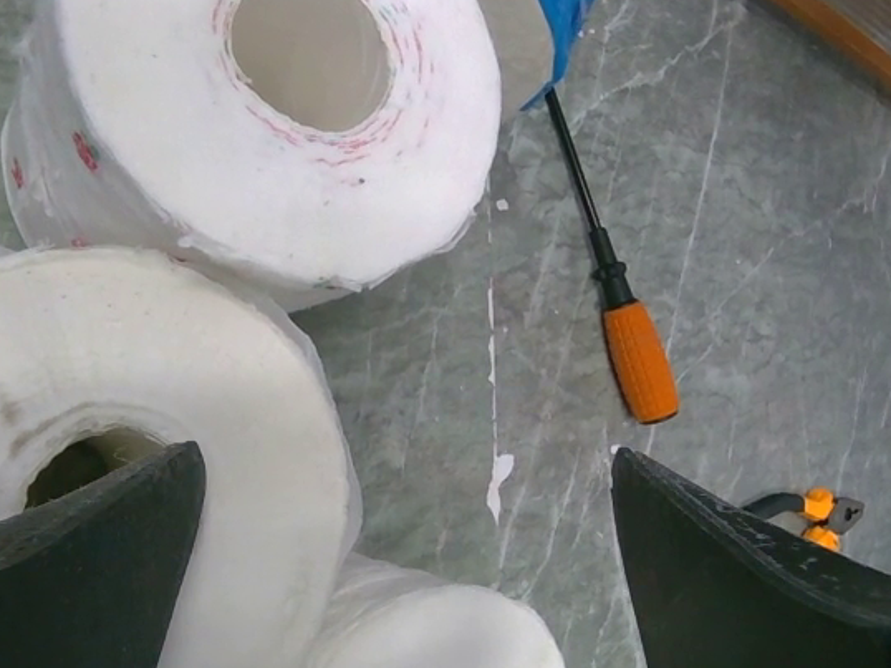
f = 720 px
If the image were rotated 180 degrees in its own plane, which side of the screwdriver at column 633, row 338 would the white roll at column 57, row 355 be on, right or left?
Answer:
right
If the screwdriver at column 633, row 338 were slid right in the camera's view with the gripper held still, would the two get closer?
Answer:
no
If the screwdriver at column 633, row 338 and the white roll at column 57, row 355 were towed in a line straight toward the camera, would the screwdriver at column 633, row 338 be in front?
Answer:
no
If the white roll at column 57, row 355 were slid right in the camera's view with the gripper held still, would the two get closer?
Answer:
yes
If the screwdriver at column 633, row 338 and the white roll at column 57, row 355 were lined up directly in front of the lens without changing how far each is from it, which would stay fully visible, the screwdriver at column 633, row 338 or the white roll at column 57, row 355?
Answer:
the white roll
